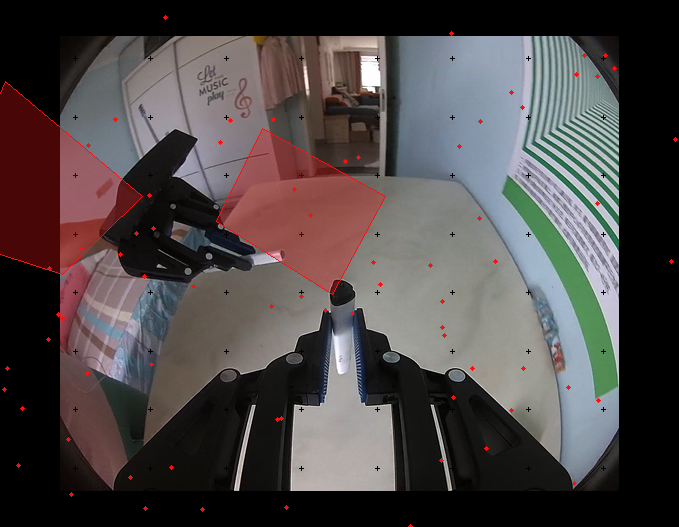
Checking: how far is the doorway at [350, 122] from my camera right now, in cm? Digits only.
305.1
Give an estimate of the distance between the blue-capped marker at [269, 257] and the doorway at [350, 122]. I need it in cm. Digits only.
372.4
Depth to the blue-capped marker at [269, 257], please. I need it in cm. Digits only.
20.8
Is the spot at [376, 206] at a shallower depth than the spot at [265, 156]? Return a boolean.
True
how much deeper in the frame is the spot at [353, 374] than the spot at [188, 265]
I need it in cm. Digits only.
8.0
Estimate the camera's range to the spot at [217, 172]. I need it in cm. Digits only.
172.5
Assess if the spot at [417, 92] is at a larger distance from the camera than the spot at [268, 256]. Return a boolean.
True
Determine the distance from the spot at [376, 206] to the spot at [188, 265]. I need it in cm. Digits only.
41.4
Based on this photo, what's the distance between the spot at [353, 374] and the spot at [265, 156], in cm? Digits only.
191.5
